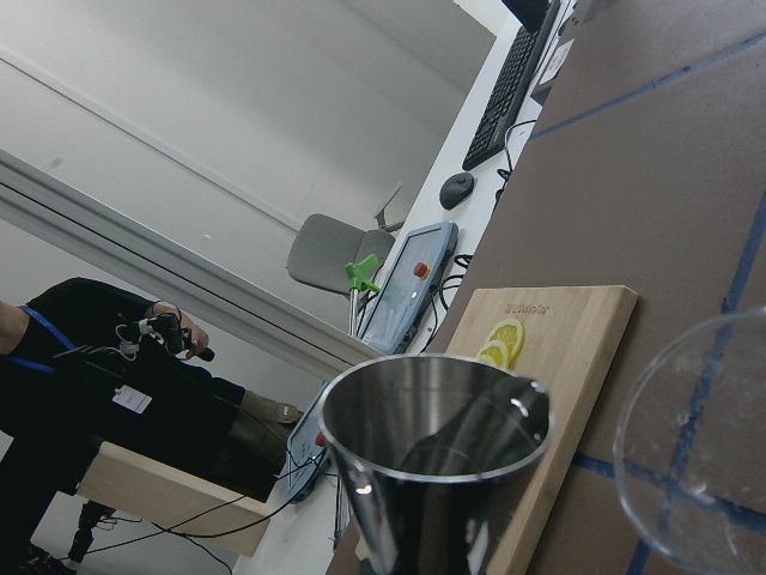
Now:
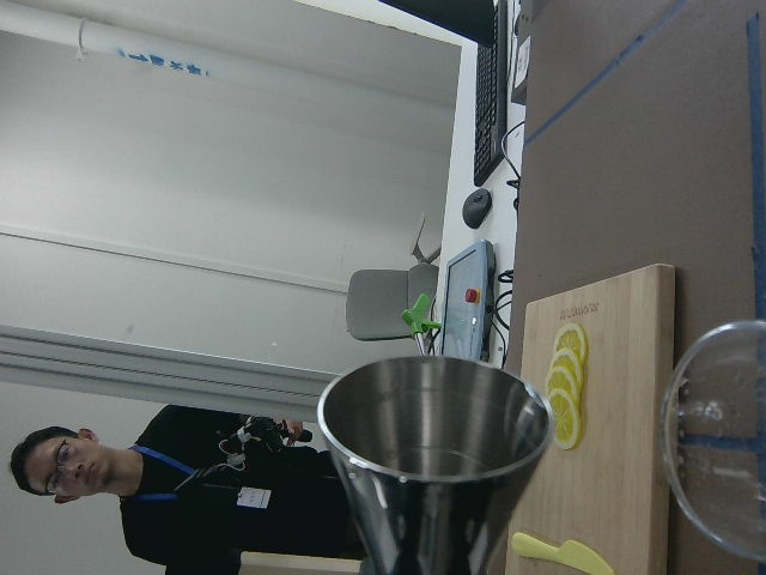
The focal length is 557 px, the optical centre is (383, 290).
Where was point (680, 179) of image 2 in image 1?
[675, 213]
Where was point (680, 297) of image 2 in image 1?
[632, 325]
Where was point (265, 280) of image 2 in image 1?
[220, 189]
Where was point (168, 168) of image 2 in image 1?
[162, 37]
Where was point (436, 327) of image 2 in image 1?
[374, 290]
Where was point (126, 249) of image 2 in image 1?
[88, 102]
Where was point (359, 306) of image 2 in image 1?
[306, 247]
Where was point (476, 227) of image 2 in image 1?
[449, 208]
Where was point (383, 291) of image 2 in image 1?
[334, 242]
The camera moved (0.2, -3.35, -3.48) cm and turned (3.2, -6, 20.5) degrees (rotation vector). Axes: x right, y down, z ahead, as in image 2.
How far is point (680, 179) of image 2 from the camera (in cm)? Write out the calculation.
Match in image 1: (675, 213)
Lens distortion: small
Corrected for the turn = (675, 213) rotated by (-3.2, 6, -20.5) degrees = (705, 128)
Parallax in y = 128 - 179 = -51 px
Pixels from centre = 128 - 290 = -162 px
Depth = (focal length * move down - pixels from centre * move ahead) / parallax = (557 * (-3.35) - (-162) * (-3.48)) / (-51) = (-1865.95 - 563.76) / (-51) = -2429.71 / (-51) = 47.6 cm
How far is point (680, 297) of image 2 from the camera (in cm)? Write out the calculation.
Match in image 1: (632, 325)
Lens distortion: small
Corrected for the turn = (632, 325) rotated by (-3.2, 6, -20.5) degrees = (707, 253)
Parallax in y = 253 - 297 = -44 px
Pixels from centre = 253 - 290 = -37 px
Depth = (focal length * move down - pixels from centre * move ahead) / parallax = (557 * (-3.35) - (-37) * (-3.48)) / (-44) = (-1865.95 - 128.76) / (-44) = -1994.71 / (-44) = 45.3 cm
